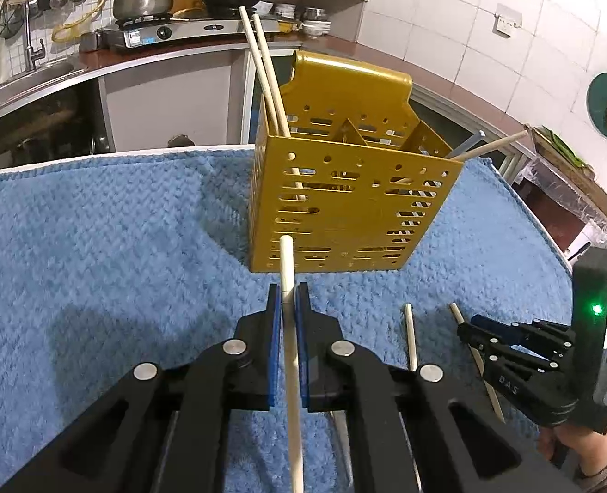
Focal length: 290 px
The surface at column 252, row 86 and the surface at column 315, row 381: distance? Report lengths in centimeters. Answer in a sentence. The distance separating the surface at column 252, row 86 and the surface at column 315, row 381 is roughly 124.6 centimeters.
Does the surface at column 315, row 381 sit beyond the 3 centimeters mark from the camera? Answer yes or no. Yes.
which is nearer, the surface at column 266, row 255 or the surface at column 524, row 169
Answer in a sentence. Between the surface at column 266, row 255 and the surface at column 524, row 169, the one that comes first in depth is the surface at column 266, row 255.
Between the surface at column 229, row 243 and the surface at column 252, row 86, how much farther out is the latter? Report lengths in centimeters. Answer in a sentence. The distance from the camera to the surface at column 252, row 86 exceeds that to the surface at column 229, row 243 by 81.0 centimeters.
Camera distance of the surface at column 331, row 294? Report lengths in centimeters. Answer in a sentence. From the viewpoint of this photo, the surface at column 331, row 294 is 24.5 centimeters away.
